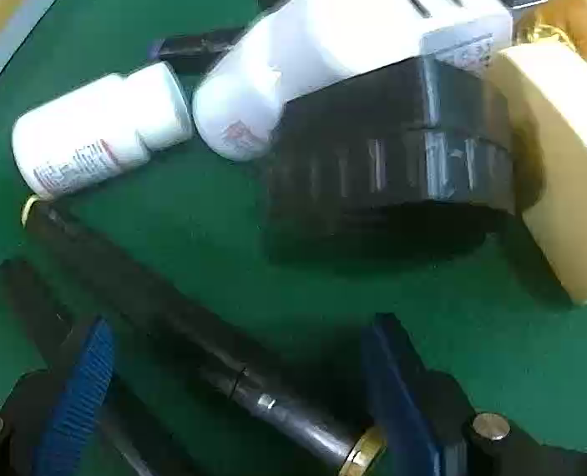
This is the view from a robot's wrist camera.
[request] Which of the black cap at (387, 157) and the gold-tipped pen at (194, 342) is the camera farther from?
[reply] the gold-tipped pen
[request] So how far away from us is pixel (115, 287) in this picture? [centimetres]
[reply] 14.3 centimeters
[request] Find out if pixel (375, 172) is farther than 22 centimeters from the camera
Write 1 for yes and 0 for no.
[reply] 0
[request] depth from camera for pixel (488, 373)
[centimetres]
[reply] 11.5 centimeters
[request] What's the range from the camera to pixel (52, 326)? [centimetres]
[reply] 14.1 centimeters
